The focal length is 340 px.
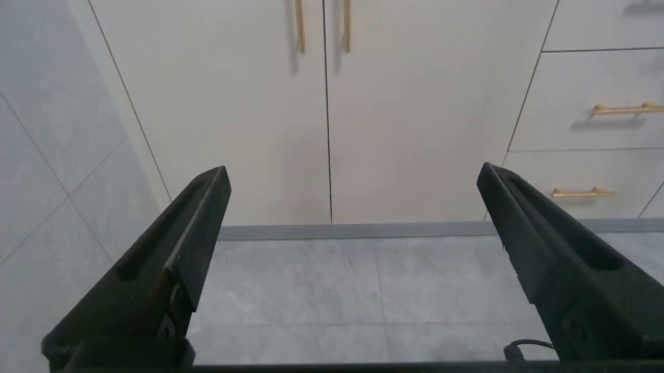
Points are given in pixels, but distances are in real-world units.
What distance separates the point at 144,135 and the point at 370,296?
655 millimetres

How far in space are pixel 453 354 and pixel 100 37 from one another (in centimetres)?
95.0

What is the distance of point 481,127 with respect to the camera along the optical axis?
73.0 cm

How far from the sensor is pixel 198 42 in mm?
609

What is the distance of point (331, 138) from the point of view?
0.743 m

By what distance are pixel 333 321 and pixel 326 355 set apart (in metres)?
0.084

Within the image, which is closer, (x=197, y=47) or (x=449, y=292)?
(x=197, y=47)

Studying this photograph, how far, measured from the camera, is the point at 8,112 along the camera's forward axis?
0.457m

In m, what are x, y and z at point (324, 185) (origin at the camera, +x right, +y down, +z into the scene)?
(-0.018, -0.012, 0.828)

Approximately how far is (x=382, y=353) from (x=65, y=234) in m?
0.650

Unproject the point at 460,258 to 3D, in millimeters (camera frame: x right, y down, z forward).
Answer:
(365, 192, 945)

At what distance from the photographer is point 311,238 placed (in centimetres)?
102.1

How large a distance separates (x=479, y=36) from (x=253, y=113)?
0.462 metres

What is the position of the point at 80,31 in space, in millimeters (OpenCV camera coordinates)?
(-449, -285, 587)

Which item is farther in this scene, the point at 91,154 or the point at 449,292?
the point at 449,292

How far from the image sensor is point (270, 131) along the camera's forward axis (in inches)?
28.68

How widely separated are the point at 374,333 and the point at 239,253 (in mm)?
448

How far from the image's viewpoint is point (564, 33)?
0.609 m

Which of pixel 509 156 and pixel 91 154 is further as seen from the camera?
pixel 509 156

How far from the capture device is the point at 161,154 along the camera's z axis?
759mm

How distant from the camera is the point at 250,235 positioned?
999mm
